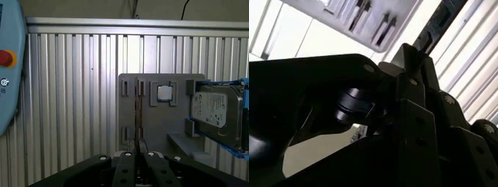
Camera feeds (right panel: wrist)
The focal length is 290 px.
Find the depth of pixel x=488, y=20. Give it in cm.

About 34.0 cm.

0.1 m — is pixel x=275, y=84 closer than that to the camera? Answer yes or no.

Yes.

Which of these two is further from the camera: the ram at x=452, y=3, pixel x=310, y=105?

The ram at x=452, y=3.

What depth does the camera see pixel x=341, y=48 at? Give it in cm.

About 37.9 cm.

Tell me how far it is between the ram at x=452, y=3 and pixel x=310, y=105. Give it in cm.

About 8.4 cm.

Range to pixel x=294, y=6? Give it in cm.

About 34.7 cm.

